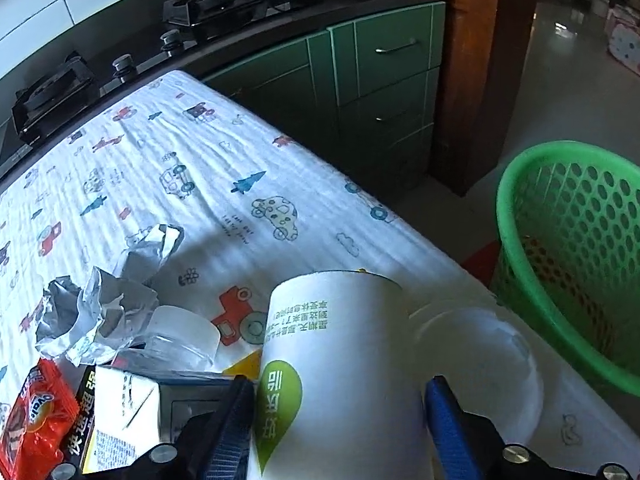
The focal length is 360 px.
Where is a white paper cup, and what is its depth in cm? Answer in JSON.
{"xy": [338, 445], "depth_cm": 9.0}
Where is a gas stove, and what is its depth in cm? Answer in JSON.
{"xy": [195, 20], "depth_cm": 58.4}
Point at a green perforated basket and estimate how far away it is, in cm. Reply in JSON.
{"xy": [605, 266], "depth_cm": 38.5}
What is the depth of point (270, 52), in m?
0.562
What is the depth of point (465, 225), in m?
1.204
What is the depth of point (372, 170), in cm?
104.4
